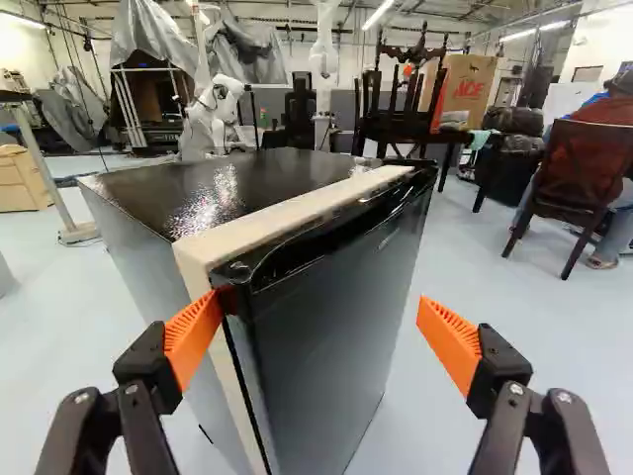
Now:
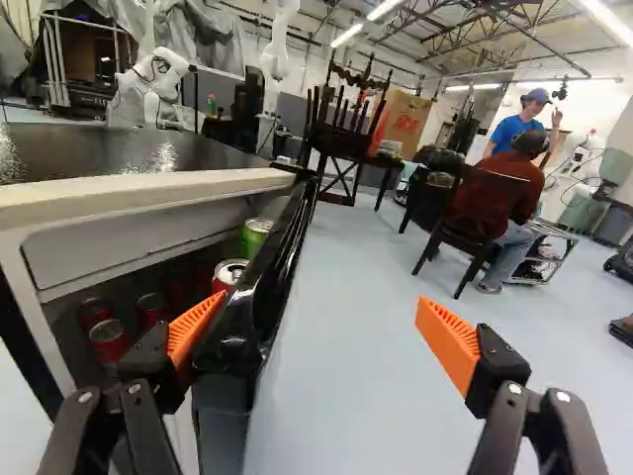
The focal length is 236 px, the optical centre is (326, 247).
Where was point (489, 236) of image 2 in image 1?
[602, 200]
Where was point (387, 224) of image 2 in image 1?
[457, 204]
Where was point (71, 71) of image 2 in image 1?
[141, 115]
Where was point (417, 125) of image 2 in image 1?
[482, 87]
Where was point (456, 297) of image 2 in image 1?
[564, 277]
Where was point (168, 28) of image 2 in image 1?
[215, 55]
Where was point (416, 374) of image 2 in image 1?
[538, 370]
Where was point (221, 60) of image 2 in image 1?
[264, 74]
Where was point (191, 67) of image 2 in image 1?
[246, 87]
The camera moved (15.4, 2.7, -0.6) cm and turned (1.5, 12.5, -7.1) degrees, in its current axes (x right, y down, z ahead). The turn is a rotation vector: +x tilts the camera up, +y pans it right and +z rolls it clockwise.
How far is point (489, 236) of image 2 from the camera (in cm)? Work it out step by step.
In image 1: (602, 200)
Lens distortion: too large to triangulate
Depth ≈ 163.3 cm
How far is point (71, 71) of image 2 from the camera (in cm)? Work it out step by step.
In image 1: (141, 115)
Lens distortion: too large to triangulate
Depth ≈ 356.0 cm
